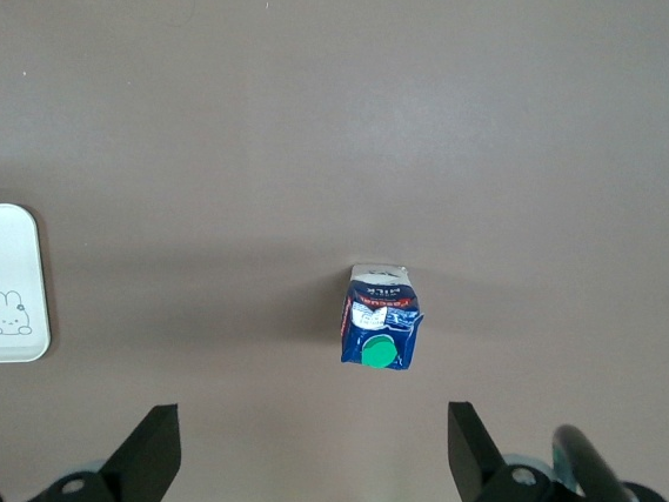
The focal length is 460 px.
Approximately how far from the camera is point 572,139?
1.934 feet

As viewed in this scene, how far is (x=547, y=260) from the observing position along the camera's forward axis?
616mm

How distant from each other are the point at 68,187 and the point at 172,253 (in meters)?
0.163

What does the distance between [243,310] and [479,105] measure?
0.420 m

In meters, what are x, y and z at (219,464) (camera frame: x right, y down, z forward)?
(-0.170, 0.316, 0.676)

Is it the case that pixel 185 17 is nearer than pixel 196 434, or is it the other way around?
pixel 185 17

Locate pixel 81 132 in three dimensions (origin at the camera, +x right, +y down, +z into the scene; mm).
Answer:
(-334, -157, 602)

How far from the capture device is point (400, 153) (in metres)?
0.598

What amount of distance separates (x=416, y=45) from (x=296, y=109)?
0.572ft

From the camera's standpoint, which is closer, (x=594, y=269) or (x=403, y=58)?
(x=403, y=58)

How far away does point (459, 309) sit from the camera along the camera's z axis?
2.068ft

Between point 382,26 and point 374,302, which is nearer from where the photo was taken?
point 374,302

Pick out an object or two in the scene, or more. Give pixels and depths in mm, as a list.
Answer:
- milk (379, 333): 428 mm

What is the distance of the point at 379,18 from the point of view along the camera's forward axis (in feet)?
1.873

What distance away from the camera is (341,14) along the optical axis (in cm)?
57.1

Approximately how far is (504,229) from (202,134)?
0.423 meters

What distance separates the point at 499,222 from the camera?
0.610m

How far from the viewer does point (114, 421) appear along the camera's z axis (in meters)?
0.668
